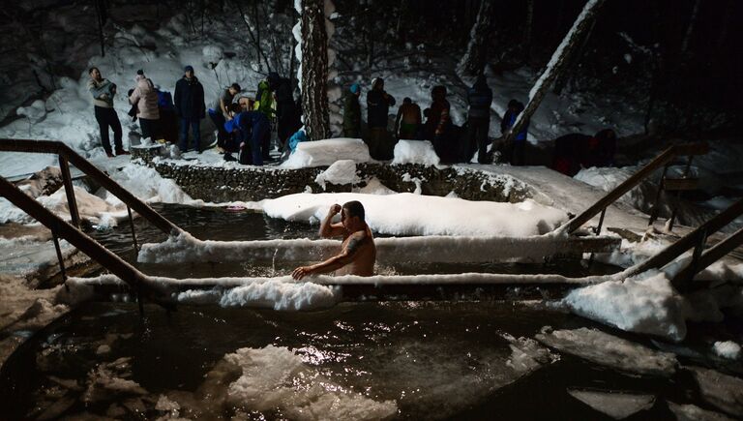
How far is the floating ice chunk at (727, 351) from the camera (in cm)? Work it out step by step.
Endpoints: (714, 343), (742, 352)
Physical span ≈ 25.2 cm
Apparent span = √((742 - 714)² + (352 - 343)²) = 29 px
Focal length ≈ 390 px
Distance = focal length × physical span / apparent span = 390 × 25.2 / 29 = 338.9 cm
